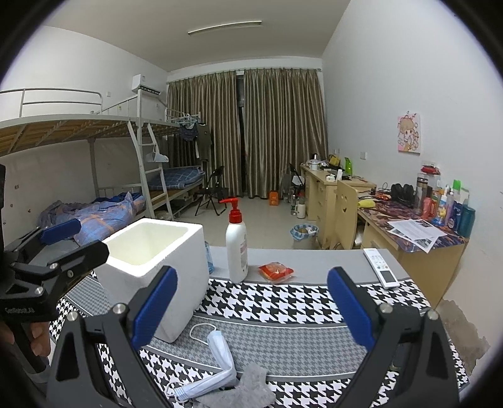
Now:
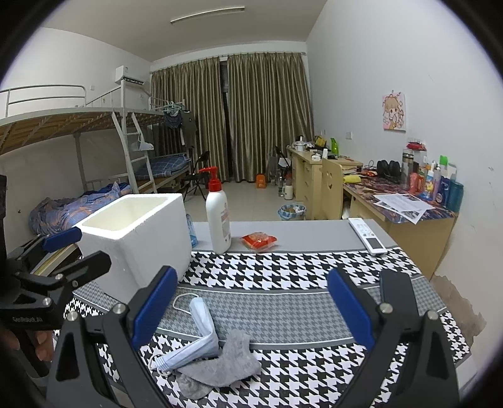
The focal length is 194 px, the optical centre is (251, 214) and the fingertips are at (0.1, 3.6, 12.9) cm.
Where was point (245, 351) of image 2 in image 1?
[262, 384]
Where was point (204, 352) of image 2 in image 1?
[223, 384]
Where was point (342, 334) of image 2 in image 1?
[351, 368]
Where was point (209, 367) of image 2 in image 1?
[226, 397]
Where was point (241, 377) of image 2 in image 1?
[258, 407]
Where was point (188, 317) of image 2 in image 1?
[205, 348]
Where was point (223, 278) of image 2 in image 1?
[240, 309]
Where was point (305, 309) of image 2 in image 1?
[319, 343]
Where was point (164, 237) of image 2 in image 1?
[184, 269]
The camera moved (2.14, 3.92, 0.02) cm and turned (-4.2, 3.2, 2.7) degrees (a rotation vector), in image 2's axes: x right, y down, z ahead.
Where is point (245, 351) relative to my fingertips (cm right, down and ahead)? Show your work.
In image 1: (262, 384)
Lens distortion: too large to triangulate
Depth by eye ≈ 19.9 cm
Right of the camera ≈ -0.7 cm
Down from the camera ≈ 17.5 cm
From the fingertips = (right, down, depth) - fingertips = (-0.7, 17.5, 19.9) - (0.1, 3.6, 12.9) = (-0.8, 13.9, 7.0) cm
Would the fingertips close on that exact spot? no
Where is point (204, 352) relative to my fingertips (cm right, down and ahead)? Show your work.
In image 1: (223, 384)
Lens distortion: too large to triangulate
Depth by eye ≈ 19.0 cm
Right of the camera ≈ -5.9 cm
Down from the camera ≈ 17.3 cm
From the fingertips = (right, down, depth) - fingertips = (-5.9, 17.3, 19.0) - (0.1, 3.6, 12.9) = (-6.0, 13.7, 6.1) cm
Would the fingertips close on that exact spot? no
